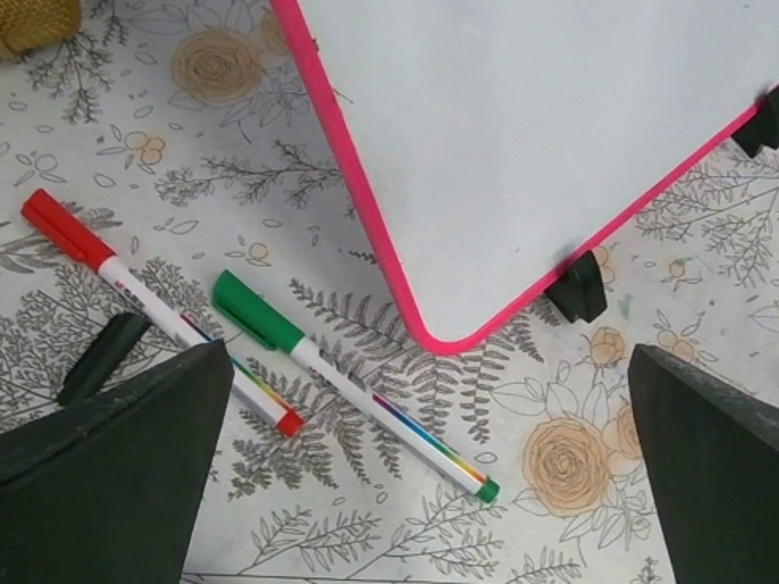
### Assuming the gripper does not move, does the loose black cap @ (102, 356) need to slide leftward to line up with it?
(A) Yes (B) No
(B) No

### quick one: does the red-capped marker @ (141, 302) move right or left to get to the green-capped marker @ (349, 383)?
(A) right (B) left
(A) right

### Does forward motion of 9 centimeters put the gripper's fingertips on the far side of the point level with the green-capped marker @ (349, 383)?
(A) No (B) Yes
(B) Yes

